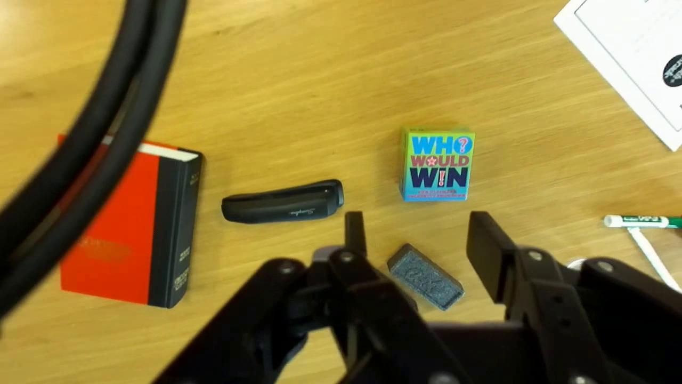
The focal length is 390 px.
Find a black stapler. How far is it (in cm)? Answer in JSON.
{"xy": [283, 202], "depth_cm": 53.6}
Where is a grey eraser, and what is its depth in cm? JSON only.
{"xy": [426, 277], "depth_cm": 62.0}
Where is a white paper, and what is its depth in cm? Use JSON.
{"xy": [634, 58], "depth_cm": 52.6}
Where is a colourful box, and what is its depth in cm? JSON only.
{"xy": [438, 165], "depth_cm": 51.4}
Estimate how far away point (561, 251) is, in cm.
63.6
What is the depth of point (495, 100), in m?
0.54
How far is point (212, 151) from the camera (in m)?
0.55
